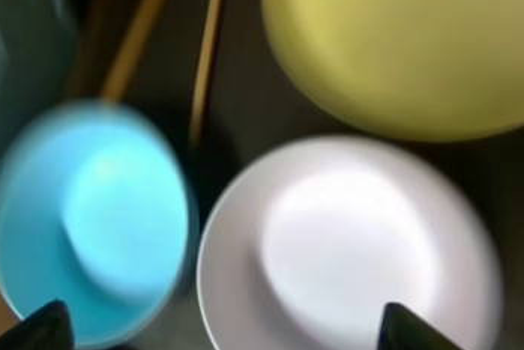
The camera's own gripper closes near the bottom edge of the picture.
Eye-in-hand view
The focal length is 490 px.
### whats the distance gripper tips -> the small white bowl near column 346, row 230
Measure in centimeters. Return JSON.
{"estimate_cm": 16.8}

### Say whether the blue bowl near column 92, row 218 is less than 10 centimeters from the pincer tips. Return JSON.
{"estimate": false}

